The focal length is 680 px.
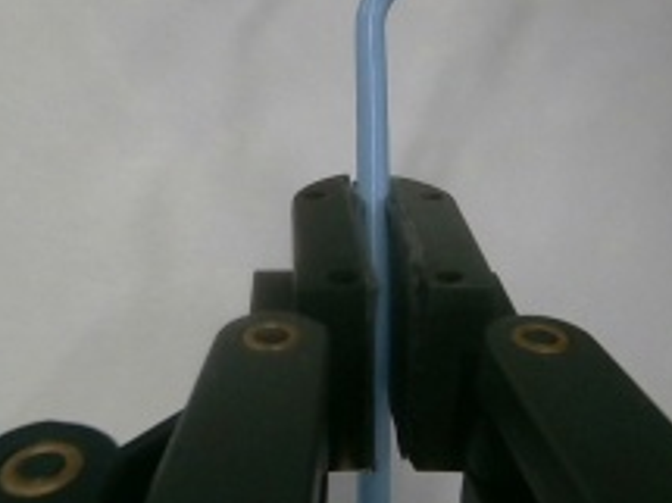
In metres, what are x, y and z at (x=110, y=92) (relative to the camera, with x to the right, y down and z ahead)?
(-0.049, -0.034, 0.149)

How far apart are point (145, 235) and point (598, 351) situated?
94mm

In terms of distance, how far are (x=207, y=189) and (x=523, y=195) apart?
0.070m

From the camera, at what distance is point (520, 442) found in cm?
6.8

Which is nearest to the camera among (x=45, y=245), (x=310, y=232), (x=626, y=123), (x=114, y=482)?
(x=114, y=482)

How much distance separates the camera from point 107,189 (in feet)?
0.464

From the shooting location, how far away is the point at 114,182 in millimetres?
142

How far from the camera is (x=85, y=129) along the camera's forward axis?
0.476 feet

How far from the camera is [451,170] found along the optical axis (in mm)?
154

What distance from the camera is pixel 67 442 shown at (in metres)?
0.065

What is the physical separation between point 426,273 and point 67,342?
78 millimetres

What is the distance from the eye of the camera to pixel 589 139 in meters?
0.163

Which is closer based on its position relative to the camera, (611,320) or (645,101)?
(611,320)

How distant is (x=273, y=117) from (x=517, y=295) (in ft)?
0.217

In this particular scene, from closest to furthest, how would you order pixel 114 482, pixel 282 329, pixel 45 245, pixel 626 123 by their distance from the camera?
1. pixel 114 482
2. pixel 282 329
3. pixel 45 245
4. pixel 626 123

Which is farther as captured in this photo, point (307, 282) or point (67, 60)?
point (67, 60)

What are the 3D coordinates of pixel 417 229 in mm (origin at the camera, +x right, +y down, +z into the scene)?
(12, -3, 99)

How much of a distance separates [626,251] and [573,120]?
0.034 meters

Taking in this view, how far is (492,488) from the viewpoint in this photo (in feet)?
0.260

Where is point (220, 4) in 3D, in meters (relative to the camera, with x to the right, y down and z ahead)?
(-0.027, -0.057, 0.161)

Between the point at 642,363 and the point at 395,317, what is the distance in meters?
0.078

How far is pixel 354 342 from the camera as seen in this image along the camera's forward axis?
0.292 ft

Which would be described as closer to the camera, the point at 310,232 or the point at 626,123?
the point at 310,232
